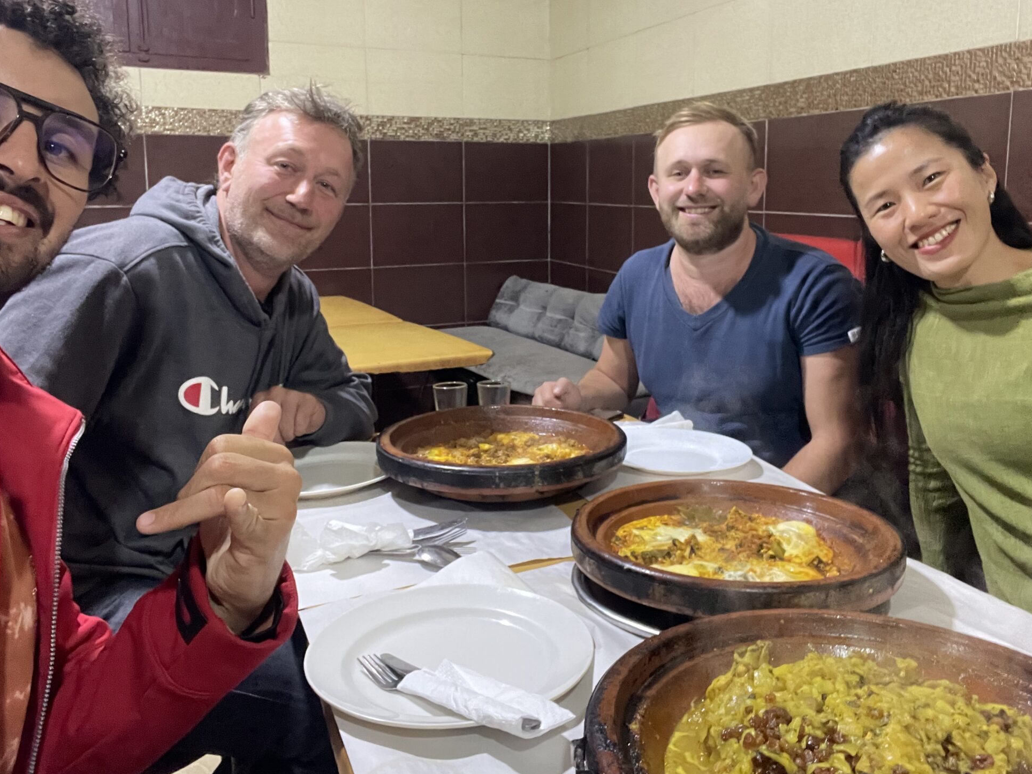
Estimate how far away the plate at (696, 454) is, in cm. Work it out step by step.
Opposite edges: (627, 445), (751, 459)
Physical span ≈ 20.9 cm
Span in the image = sqrt((751 - 627)^2 + (459 - 445)^2) = 125 px
Focal length ≈ 910 px
Depth = focal length * physical span / span in the image = 910 * 20.9 / 125 = 152.2 cm
